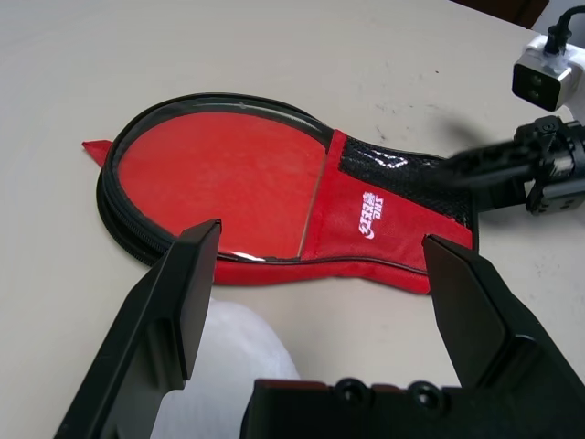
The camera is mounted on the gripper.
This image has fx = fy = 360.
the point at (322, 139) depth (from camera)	0.306 metres.
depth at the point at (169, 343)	0.081 metres.
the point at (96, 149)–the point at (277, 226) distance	0.147 metres.
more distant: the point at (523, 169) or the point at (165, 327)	The point at (523, 169).
